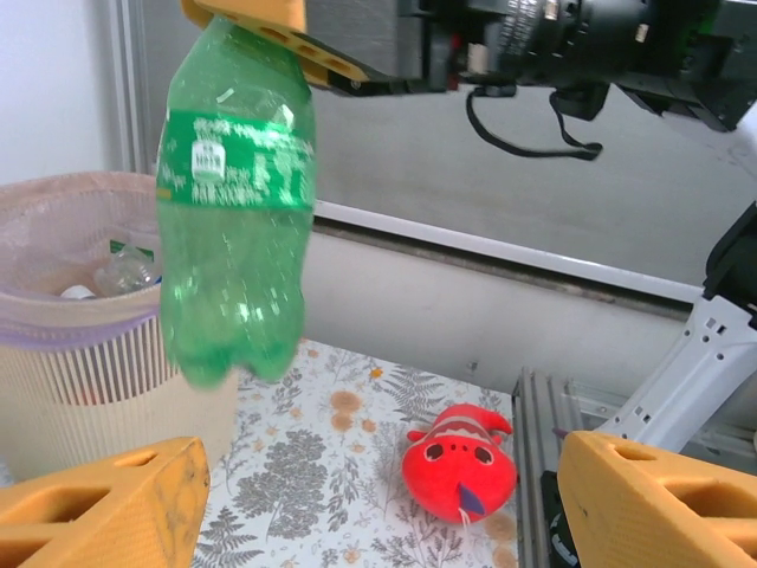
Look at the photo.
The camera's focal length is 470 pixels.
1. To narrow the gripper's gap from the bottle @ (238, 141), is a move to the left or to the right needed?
Left.
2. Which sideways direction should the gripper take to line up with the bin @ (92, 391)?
Left.
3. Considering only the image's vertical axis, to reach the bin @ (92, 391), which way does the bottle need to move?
Down.
